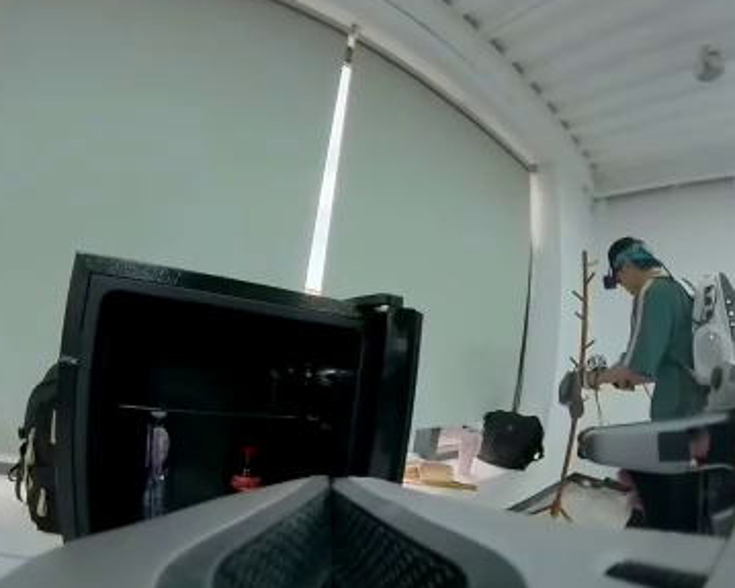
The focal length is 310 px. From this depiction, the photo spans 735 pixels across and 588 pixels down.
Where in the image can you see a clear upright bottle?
[154,464]

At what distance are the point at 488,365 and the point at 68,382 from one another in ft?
6.628

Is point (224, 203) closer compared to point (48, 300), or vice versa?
point (48, 300)

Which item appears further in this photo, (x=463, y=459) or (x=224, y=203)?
(x=463, y=459)

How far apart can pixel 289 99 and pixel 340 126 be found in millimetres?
255

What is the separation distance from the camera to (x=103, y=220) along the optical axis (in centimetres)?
75.5

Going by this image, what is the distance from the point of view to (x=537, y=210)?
7.749 ft

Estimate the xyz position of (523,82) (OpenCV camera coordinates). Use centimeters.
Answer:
(111.6, -150.2, 191.7)

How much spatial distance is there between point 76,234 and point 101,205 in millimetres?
118

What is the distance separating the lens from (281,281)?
111.2cm

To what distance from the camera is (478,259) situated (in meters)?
1.852

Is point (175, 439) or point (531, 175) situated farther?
point (531, 175)

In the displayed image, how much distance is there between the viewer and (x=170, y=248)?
88.3 centimetres

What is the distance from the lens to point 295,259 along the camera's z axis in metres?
1.154

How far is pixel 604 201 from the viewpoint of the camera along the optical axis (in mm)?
2796

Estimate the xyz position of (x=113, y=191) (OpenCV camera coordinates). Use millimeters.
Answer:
(-786, -351, 776)

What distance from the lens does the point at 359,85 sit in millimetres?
1418

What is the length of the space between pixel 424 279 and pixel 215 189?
1036 millimetres
